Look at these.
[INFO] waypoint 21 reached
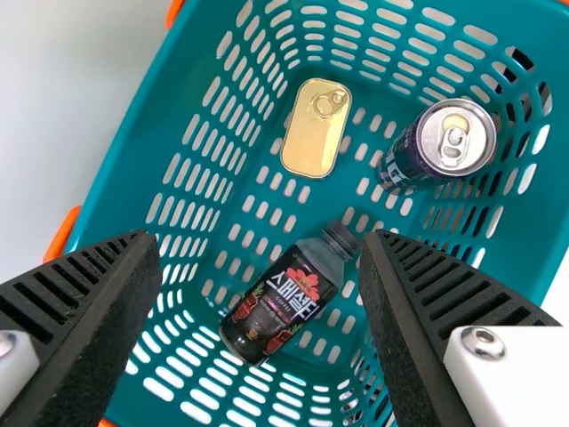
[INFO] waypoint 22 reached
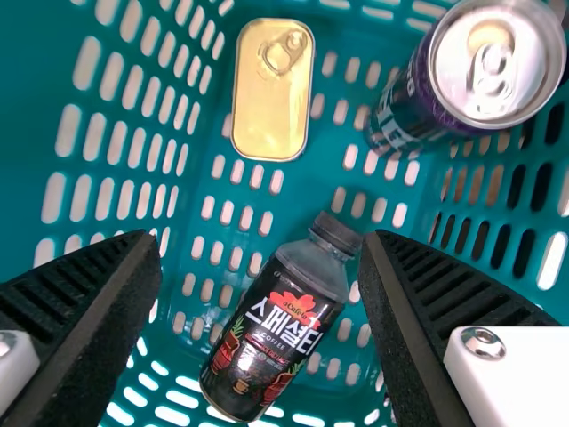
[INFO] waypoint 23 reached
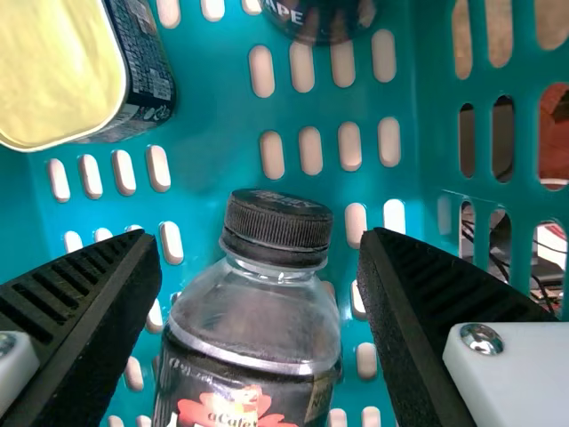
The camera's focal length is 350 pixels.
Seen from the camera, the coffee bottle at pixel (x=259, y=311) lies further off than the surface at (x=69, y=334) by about 0.042 m.
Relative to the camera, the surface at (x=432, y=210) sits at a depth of 0.153 m.
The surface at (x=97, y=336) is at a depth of 0.076 m.
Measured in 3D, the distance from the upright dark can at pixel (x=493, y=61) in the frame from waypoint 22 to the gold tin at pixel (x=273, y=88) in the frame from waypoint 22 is 0.144 m.
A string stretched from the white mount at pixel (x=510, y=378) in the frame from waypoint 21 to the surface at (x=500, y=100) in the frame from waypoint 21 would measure 0.296 m.
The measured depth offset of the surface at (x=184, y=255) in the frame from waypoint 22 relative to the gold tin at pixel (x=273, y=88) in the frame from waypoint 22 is 0.066 m.
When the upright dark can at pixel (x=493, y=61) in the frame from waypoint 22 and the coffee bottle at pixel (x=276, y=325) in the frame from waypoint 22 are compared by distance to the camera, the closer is the upright dark can.
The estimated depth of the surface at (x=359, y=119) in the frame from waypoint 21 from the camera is 0.399 m.
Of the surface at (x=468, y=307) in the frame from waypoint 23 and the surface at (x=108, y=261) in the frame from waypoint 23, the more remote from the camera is the surface at (x=108, y=261) in the frame from waypoint 23.
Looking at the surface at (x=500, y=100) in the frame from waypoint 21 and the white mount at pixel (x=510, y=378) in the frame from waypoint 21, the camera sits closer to the white mount at pixel (x=510, y=378) in the frame from waypoint 21.
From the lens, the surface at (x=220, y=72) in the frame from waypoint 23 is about 0.157 m away.
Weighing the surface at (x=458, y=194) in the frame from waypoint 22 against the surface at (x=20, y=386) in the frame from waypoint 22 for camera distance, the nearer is the surface at (x=20, y=386) in the frame from waypoint 22.
